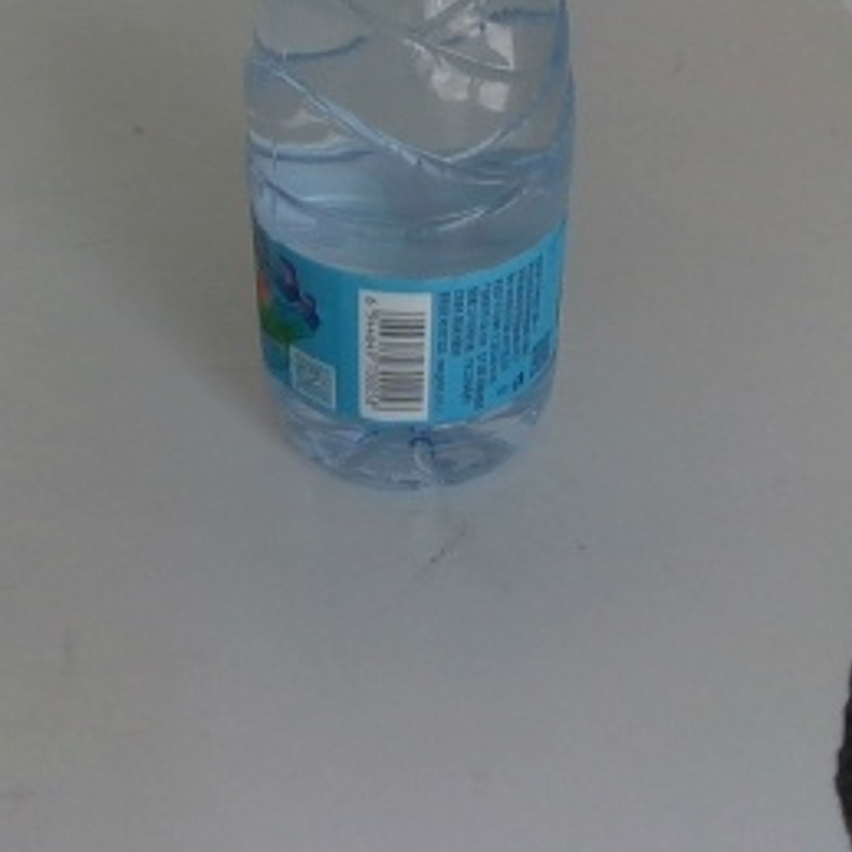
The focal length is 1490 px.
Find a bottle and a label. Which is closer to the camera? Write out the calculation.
Bottle: pixel (412, 24), depth ≈ 25.8 cm
Label: pixel (399, 353), depth ≈ 29.0 cm
Compare the depths: 25.8 < 29.0
Closer: bottle
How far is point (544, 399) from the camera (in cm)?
32.3
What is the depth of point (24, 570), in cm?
30.6
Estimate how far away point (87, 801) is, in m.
0.26
